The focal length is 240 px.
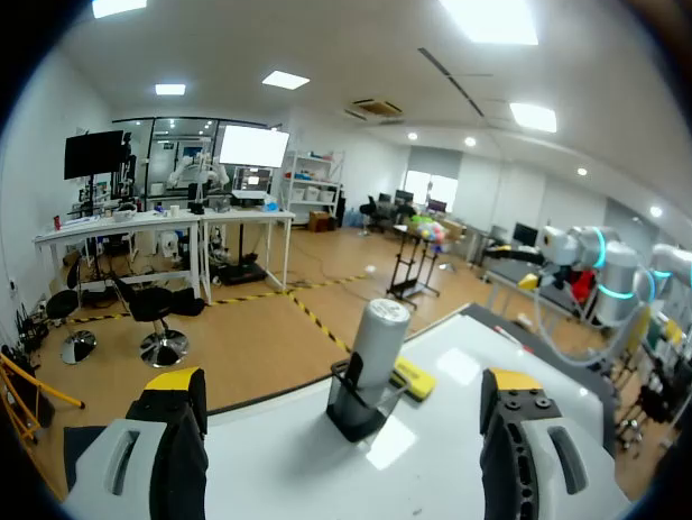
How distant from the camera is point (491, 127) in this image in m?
2.918

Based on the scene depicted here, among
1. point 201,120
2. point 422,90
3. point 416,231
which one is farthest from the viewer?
point 201,120

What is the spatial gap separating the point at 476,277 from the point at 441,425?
4206 mm

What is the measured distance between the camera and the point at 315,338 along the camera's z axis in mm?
1648

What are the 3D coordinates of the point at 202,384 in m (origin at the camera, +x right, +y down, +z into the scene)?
(-0.064, 0.055, 0.081)

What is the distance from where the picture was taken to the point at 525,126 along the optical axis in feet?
7.578

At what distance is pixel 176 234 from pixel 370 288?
2.678m

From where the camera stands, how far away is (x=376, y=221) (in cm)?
544.0

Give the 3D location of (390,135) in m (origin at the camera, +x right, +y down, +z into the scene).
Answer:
(1.065, -2.992, 5.073)

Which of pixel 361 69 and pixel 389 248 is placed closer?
pixel 361 69

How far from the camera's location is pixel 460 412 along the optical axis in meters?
0.314

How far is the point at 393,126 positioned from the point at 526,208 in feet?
10.237

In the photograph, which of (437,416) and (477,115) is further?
(477,115)

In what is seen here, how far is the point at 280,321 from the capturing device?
5.722ft

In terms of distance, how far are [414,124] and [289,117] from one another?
2469 millimetres

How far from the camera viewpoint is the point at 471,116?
9.333 ft

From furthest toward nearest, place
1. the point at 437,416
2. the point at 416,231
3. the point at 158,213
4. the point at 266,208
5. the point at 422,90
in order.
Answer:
the point at 422,90, the point at 416,231, the point at 266,208, the point at 158,213, the point at 437,416

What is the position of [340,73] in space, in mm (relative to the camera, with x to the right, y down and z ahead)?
(-78, -2532, 2494)

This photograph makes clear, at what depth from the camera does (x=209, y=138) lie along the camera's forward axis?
2231 millimetres

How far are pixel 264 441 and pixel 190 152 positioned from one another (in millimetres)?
5768

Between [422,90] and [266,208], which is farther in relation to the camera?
[422,90]

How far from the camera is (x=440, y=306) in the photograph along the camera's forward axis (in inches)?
101.01

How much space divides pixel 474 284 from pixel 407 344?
3.642 metres
